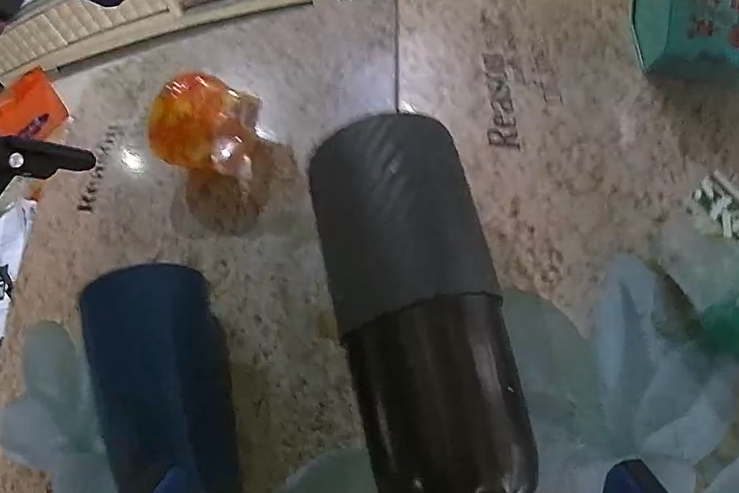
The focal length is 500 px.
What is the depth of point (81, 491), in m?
0.264
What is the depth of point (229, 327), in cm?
28.2
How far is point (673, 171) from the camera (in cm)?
26.9
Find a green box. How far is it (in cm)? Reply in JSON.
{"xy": [710, 11], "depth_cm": 21.3}
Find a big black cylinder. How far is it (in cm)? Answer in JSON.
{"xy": [406, 257], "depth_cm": 19.5}
